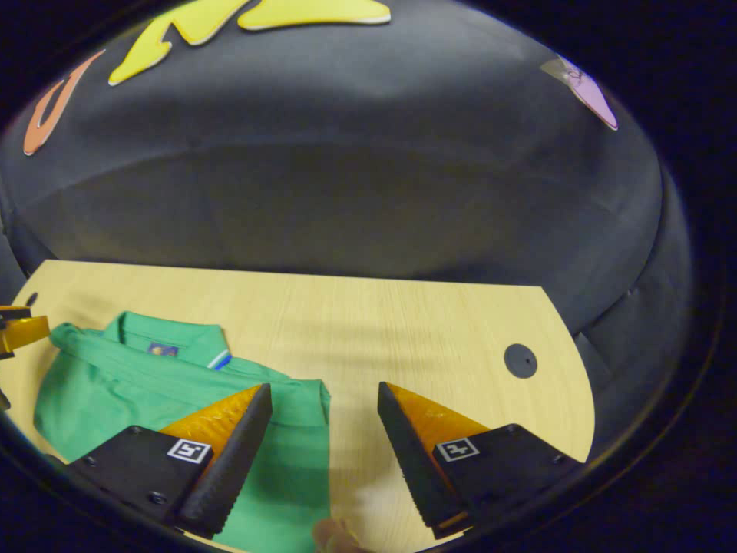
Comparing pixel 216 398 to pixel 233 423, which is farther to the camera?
pixel 216 398

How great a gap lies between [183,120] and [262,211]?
0.511ft

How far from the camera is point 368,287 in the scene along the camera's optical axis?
0.318 metres

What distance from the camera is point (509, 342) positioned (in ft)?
0.893

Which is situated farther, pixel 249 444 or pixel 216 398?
pixel 216 398

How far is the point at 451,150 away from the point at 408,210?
93 millimetres

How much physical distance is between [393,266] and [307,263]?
0.372ft

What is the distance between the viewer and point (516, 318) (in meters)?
0.311

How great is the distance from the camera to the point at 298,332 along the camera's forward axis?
24.2cm

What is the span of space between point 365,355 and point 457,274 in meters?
0.202

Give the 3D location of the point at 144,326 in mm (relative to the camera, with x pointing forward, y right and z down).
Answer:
(189, -253, 65)

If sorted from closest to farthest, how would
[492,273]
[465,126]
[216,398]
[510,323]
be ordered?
1. [216,398]
2. [465,126]
3. [510,323]
4. [492,273]

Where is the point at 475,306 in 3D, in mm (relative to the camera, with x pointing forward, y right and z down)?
(318, 151, 45)

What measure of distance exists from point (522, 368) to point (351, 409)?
214 millimetres

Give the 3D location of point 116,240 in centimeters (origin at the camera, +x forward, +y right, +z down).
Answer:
(22.4, -38.3, -7.2)

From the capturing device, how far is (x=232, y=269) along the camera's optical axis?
0.994 feet

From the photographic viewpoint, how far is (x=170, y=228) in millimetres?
238

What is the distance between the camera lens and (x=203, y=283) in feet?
0.895

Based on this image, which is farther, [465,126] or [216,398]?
[465,126]

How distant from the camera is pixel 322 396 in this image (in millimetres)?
189

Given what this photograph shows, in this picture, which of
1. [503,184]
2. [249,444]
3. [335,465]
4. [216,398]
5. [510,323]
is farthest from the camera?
[510,323]

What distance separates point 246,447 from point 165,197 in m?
0.303

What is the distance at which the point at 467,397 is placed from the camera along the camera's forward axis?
20.4 cm
